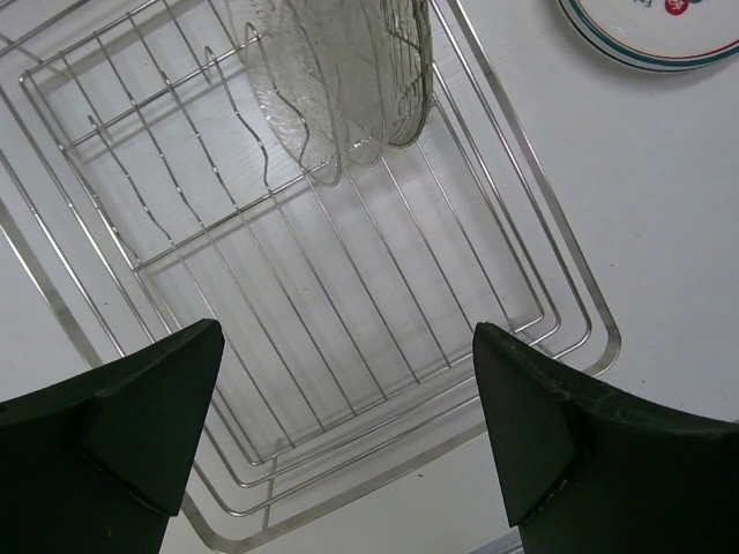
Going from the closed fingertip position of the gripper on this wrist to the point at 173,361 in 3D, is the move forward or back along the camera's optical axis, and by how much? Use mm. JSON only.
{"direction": "back", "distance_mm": 36}

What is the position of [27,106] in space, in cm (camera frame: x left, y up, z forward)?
(27.5, 14.4, 37.0)

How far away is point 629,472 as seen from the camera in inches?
2.38

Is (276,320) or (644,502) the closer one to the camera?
(644,502)

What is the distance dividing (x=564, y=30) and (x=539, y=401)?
377mm

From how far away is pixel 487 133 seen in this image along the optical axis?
1.227ft

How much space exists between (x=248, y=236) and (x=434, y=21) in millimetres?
231

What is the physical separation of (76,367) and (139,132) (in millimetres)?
214

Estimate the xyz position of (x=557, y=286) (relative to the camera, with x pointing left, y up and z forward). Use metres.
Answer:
(-0.170, -0.005, 0.391)

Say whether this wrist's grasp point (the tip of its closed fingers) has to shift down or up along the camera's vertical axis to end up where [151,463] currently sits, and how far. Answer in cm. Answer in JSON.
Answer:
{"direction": "down", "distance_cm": 2.5}

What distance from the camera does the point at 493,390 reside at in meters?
0.12

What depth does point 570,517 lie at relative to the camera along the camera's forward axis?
7.9cm

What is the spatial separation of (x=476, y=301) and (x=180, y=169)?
0.27 m

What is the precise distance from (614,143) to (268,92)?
290mm

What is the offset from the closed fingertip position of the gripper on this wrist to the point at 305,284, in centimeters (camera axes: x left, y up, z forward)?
(4.2, 1.4, 23.9)

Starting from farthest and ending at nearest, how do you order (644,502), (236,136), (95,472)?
(236,136)
(95,472)
(644,502)

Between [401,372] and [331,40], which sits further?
[401,372]

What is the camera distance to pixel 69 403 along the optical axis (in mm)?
79

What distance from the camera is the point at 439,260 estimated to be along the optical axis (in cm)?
38.7

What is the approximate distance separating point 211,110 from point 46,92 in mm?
137

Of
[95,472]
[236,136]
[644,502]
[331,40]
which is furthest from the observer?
[236,136]

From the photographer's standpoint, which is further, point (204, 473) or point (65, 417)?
point (204, 473)

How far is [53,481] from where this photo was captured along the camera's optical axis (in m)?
0.07

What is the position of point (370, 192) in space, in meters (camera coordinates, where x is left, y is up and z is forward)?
(-0.008, 0.075, 0.379)

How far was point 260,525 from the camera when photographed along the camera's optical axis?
419 millimetres

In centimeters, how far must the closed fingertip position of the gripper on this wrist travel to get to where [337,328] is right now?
24.5

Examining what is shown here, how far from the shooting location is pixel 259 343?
39.4cm
